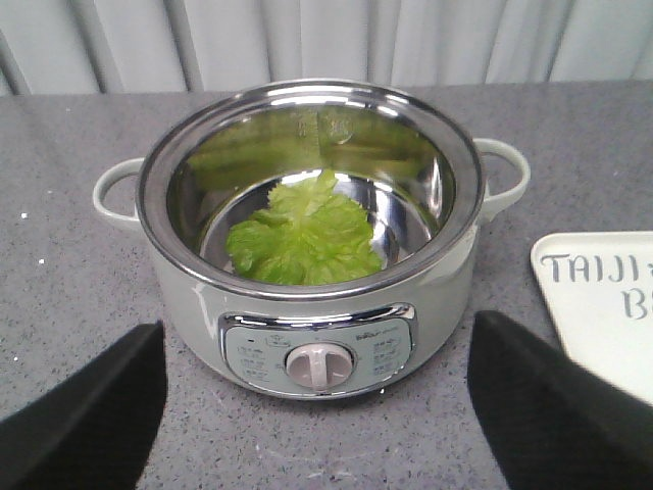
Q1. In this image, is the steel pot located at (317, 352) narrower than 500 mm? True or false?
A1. true

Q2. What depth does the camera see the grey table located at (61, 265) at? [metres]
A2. 0.479 m

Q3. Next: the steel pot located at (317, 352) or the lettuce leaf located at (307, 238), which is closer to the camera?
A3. the steel pot

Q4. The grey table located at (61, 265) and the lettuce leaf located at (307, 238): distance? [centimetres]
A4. 25.0 cm

